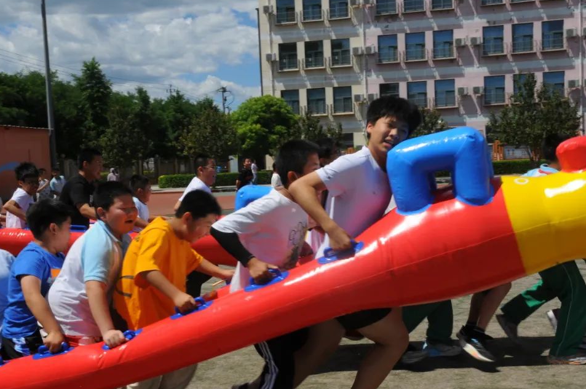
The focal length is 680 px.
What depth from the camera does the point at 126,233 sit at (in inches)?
171

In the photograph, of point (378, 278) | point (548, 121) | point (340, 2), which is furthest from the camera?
point (340, 2)

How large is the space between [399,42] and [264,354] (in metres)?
43.8

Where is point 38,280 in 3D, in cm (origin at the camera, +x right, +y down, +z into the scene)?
(-144, 49, 386)

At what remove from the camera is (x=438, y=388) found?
474 centimetres

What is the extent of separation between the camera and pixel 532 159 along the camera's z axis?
39449mm

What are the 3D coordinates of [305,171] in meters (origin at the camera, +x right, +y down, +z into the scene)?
(0.07, -0.14, 3.98)

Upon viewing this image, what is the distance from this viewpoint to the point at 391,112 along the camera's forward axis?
380 centimetres

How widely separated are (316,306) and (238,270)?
659mm

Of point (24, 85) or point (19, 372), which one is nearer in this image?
point (19, 372)

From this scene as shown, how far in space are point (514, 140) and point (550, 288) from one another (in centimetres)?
3566

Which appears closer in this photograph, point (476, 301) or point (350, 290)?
point (350, 290)

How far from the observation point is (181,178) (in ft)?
145

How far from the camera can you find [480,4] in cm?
4404

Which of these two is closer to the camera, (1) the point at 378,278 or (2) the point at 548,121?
(1) the point at 378,278

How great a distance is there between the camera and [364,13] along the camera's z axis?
4585 centimetres

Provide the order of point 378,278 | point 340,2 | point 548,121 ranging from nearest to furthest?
point 378,278, point 548,121, point 340,2

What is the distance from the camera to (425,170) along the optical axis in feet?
11.6

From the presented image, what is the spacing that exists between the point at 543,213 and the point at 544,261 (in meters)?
0.24

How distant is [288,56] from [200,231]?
4509cm

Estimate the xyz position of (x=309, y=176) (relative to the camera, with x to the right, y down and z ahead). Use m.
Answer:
(0.09, -0.09, 3.60)

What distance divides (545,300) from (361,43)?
139 ft

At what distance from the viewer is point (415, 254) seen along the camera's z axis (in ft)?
11.2
